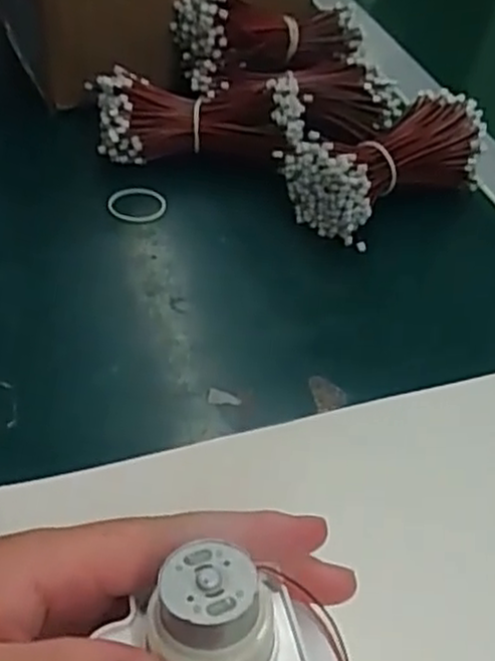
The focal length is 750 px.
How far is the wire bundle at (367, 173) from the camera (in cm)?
44.4
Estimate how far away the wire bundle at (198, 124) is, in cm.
46.2
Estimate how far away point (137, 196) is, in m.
0.44
